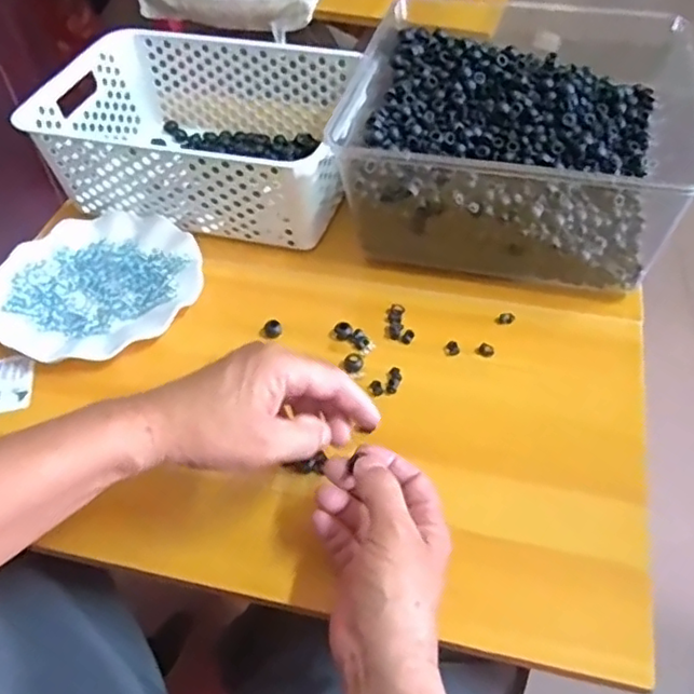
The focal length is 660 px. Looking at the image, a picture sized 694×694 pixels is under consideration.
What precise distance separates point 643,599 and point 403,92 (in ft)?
1.602

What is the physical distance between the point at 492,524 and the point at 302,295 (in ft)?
0.866

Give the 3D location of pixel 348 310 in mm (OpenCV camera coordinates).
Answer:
(1, -33, 595)

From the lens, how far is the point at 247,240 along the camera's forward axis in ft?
2.147

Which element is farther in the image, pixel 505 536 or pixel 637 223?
pixel 637 223

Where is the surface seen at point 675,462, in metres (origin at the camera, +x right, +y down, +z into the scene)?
(0.476, 0.168, 0.941)

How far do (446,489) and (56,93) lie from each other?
54.5cm

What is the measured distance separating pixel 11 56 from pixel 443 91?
0.738 meters

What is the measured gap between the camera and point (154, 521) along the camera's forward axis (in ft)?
1.600

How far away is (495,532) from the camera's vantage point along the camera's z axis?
0.463m

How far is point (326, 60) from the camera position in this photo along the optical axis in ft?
2.248

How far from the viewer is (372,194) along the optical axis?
563mm

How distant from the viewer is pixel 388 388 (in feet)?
1.760

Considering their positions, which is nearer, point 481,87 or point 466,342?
point 466,342

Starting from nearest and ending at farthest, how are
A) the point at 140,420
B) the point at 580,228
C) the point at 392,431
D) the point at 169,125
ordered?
the point at 140,420, the point at 392,431, the point at 580,228, the point at 169,125

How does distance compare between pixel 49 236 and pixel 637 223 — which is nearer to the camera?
pixel 637 223

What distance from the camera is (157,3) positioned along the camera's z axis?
3.471 ft

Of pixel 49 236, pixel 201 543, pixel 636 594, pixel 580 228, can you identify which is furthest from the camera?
pixel 49 236

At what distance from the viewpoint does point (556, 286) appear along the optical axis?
0.589 m

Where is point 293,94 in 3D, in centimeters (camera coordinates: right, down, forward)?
(-5.9, -28.0, 72.7)

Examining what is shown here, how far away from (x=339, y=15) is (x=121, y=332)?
2.260 ft

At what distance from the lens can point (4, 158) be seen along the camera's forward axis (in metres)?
1.009

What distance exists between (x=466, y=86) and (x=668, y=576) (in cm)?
67.8
